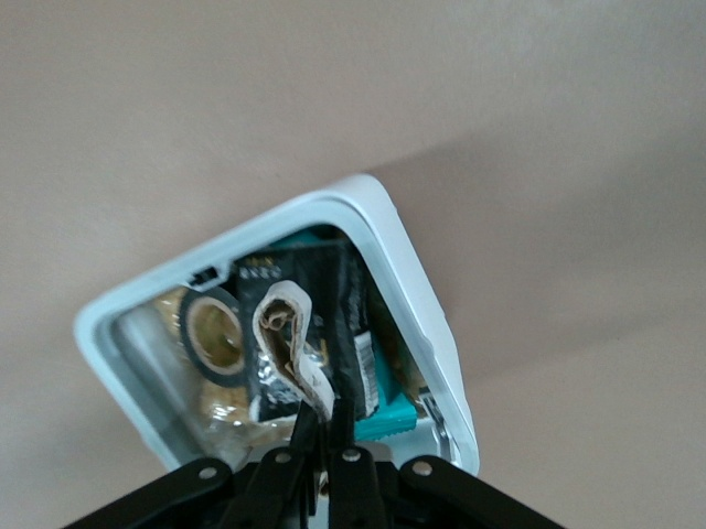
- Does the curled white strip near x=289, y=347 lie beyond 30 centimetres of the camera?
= no
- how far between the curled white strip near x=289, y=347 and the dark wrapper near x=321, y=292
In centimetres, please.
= 4.4
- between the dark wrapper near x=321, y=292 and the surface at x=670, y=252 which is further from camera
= surface at x=670, y=252
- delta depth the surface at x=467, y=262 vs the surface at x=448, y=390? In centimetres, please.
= 10.7
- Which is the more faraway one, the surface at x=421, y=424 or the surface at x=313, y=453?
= surface at x=421, y=424
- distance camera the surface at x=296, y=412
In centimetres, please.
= 19.0
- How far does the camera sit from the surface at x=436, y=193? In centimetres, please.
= 26.7
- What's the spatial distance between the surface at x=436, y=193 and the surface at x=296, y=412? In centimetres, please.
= 15.6
